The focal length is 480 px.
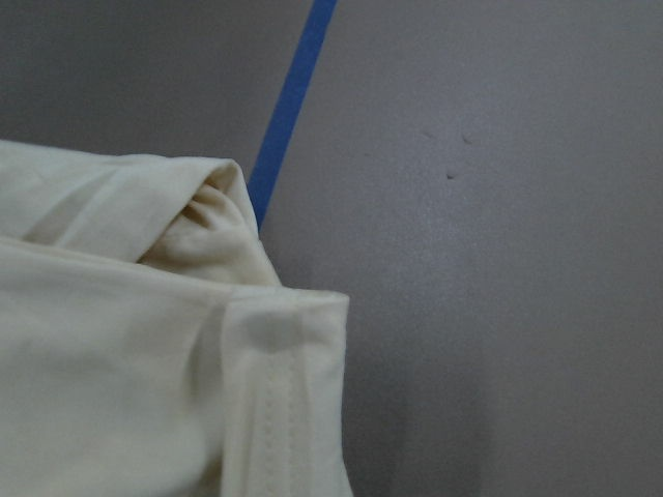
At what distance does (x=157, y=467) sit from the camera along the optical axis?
0.450ft

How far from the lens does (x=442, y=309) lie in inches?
7.28

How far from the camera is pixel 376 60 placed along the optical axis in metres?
0.217

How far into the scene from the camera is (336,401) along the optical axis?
148 millimetres

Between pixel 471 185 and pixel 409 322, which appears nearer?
pixel 409 322

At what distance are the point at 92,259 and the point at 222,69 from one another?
0.321ft

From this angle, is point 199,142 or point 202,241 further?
point 199,142

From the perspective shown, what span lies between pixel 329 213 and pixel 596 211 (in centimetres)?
12.3

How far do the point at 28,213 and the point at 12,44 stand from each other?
8.1 centimetres

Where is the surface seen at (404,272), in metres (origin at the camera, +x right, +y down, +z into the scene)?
(0.028, 0.010, 0.187)

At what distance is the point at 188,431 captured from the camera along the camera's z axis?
143 mm

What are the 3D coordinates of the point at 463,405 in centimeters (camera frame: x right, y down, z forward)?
(4.8, 5.8, 17.4)

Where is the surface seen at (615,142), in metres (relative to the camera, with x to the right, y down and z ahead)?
(0.137, -0.051, 0.232)

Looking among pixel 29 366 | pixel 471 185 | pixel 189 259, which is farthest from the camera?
pixel 471 185

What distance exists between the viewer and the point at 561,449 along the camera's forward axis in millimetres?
177

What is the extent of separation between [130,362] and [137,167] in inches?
2.53

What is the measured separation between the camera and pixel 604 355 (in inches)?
7.60

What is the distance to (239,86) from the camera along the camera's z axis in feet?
0.649

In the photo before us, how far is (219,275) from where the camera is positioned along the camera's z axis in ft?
0.530

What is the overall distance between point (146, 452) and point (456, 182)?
6.02 inches

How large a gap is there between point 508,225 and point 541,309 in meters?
0.037

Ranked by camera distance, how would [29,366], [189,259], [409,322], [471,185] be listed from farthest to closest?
[471,185]
[409,322]
[189,259]
[29,366]
